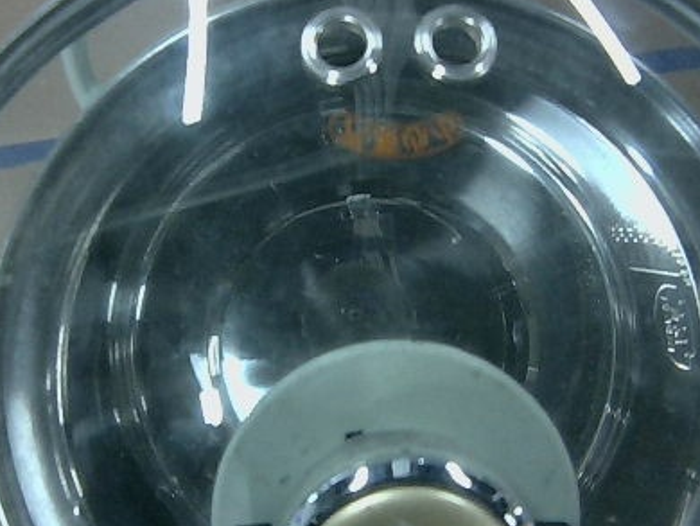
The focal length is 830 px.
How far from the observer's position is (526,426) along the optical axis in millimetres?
159

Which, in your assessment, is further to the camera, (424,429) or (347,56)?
(347,56)

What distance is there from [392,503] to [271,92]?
103mm

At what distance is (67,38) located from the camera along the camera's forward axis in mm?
180

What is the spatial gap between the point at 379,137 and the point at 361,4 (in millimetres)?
31

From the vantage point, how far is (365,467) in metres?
0.138

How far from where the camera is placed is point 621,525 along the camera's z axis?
0.207m

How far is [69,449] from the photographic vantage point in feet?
0.667

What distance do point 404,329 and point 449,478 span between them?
77mm

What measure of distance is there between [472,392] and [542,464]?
0.020m

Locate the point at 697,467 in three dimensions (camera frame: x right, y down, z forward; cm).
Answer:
(8.5, 5.0, 20.3)

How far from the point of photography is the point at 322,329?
0.208 m

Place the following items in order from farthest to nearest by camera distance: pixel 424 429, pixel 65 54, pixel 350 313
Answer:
pixel 350 313
pixel 65 54
pixel 424 429

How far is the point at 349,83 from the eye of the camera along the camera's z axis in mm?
194

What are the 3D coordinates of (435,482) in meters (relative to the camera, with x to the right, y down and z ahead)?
(0.014, 0.036, 0.135)

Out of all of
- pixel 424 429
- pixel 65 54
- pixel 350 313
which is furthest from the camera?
pixel 350 313

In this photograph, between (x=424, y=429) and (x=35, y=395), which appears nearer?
(x=424, y=429)

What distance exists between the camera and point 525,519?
5.42 inches

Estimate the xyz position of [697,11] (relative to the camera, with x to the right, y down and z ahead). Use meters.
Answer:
(0.076, -0.055, 0.184)

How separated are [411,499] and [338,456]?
1.9 centimetres

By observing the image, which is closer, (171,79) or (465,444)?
(465,444)

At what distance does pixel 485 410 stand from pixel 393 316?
55 mm

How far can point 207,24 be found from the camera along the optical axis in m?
0.188
